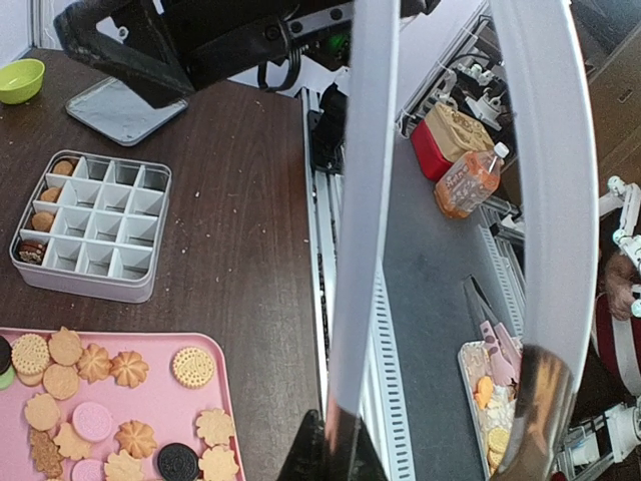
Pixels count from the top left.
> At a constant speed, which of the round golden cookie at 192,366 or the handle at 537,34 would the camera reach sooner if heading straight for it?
The handle.
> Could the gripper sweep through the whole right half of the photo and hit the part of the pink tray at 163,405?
No.
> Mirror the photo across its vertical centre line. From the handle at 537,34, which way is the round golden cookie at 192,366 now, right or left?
Right.
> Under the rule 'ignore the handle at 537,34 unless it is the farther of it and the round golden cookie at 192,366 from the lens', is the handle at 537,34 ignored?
Yes.
